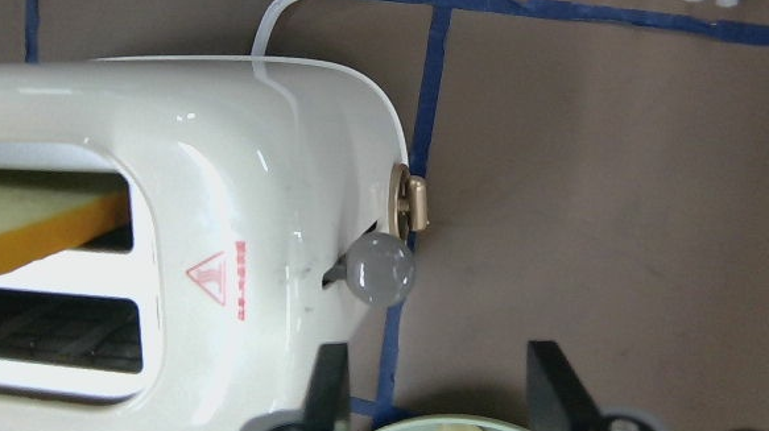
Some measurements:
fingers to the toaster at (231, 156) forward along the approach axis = 2 centimeters
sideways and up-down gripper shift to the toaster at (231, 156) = 6 centimeters left / 6 centimeters up
